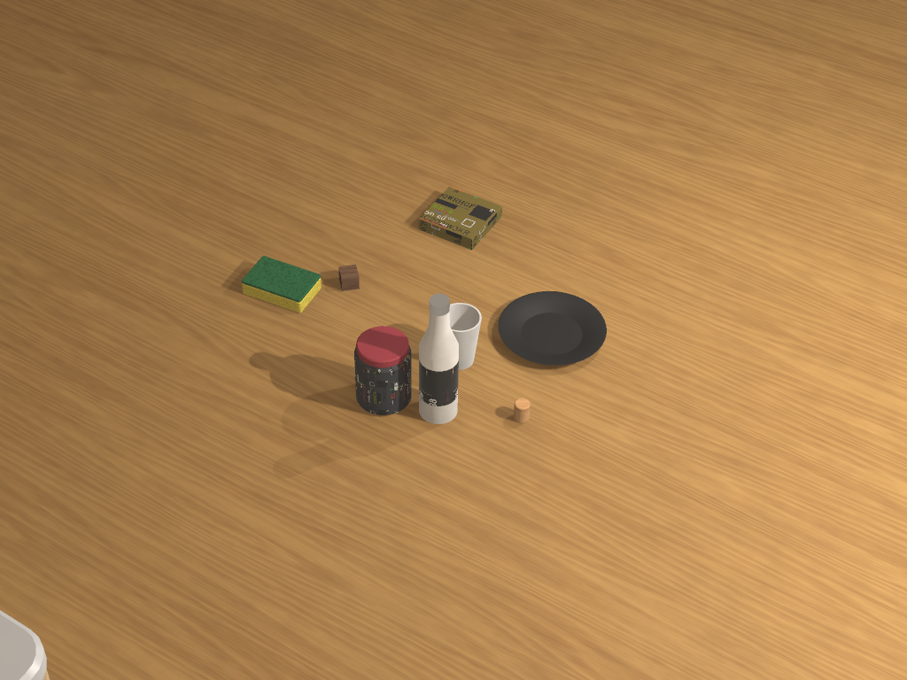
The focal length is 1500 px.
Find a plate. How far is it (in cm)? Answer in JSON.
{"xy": [552, 328], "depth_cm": 247.8}
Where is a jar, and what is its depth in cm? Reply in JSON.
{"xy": [383, 370], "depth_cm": 226.2}
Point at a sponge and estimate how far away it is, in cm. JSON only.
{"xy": [282, 283], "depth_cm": 250.7}
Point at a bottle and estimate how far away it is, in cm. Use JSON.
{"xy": [438, 365], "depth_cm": 223.4}
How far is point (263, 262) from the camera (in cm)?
254.6
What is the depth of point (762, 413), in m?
2.350
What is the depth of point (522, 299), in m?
2.508
